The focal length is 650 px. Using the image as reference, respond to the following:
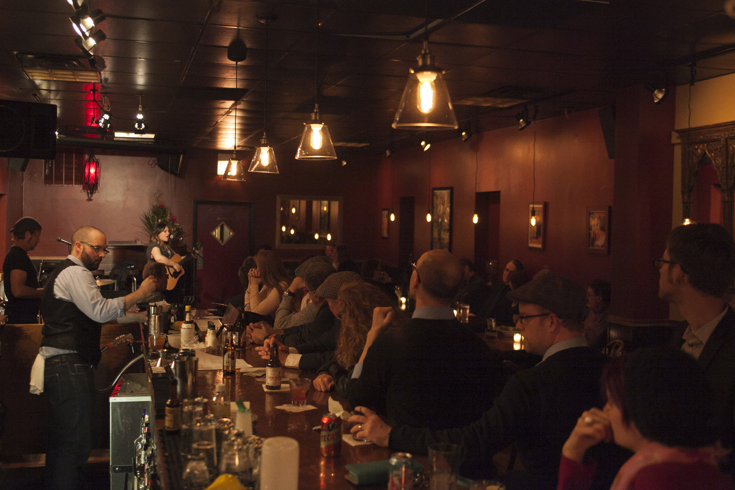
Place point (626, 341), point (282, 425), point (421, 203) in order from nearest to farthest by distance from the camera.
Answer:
point (282, 425) → point (626, 341) → point (421, 203)

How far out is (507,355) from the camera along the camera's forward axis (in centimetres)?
484

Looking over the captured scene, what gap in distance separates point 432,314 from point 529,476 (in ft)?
2.19

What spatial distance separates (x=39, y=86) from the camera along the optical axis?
23.4 ft

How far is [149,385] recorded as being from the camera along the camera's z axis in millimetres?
3674

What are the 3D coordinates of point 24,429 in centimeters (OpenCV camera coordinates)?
(-267, 144, 506)

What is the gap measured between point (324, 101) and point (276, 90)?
30.0 inches

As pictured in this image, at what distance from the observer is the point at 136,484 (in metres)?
3.38

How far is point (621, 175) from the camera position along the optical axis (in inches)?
262

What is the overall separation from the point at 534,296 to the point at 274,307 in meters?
3.92

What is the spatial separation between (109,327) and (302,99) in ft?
11.0

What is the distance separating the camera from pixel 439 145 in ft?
37.2

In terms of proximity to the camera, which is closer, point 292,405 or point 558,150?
point 292,405

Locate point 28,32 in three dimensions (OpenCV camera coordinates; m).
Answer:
(-2.59, -1.62, 4.95)

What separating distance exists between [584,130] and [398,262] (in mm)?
5853

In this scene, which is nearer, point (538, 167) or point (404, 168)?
point (538, 167)

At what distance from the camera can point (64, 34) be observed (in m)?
5.00

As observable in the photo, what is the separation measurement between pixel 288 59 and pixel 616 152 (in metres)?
3.52

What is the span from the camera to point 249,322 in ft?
18.5

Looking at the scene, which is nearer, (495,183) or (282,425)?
(282,425)

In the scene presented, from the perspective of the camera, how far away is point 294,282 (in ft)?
18.2

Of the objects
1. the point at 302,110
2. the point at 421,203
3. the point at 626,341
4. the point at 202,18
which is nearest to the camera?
the point at 202,18

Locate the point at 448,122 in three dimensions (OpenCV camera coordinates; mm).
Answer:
(298, -453, 2404)
